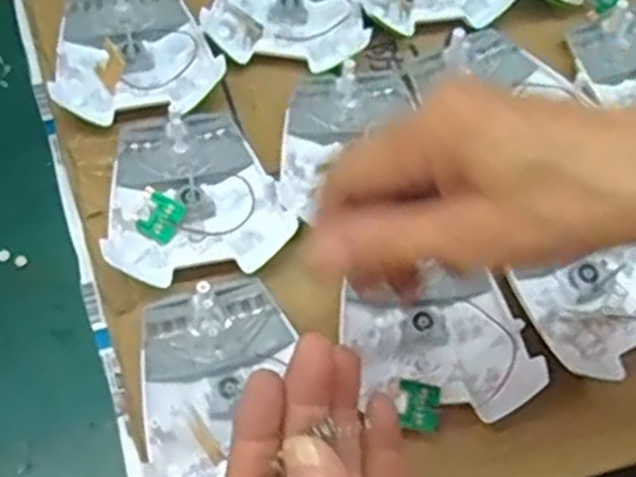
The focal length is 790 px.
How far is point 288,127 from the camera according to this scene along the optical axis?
477 millimetres

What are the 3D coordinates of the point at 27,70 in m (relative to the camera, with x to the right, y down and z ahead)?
(-0.186, -0.108, 0.497)

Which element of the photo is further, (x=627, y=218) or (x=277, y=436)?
(x=277, y=436)

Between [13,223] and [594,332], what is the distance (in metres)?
0.33

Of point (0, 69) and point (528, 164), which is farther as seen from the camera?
point (0, 69)

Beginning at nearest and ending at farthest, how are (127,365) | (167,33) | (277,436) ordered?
(277,436)
(127,365)
(167,33)

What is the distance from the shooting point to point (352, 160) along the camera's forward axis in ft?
0.98

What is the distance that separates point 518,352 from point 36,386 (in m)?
0.25

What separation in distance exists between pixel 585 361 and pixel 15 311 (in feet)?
1.01

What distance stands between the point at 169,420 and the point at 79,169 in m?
0.16

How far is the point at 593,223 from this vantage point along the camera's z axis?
0.27 m

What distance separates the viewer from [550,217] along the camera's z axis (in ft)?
0.89

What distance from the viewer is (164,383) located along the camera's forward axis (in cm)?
39.5

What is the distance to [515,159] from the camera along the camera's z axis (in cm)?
27.0

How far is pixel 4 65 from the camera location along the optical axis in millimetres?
499

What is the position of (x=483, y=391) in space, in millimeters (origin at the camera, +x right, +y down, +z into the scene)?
(83, 78, 409)

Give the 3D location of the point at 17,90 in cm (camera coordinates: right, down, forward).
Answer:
(-19.0, -9.4, 49.1)

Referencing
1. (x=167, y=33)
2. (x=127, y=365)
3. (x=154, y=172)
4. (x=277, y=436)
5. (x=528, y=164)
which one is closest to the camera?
(x=528, y=164)

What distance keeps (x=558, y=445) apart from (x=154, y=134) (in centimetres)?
28.0

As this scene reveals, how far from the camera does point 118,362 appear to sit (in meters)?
0.41

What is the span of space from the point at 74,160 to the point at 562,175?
11.69 inches

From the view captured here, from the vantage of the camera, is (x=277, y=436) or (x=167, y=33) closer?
(x=277, y=436)

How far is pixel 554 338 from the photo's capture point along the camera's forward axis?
0.43 metres
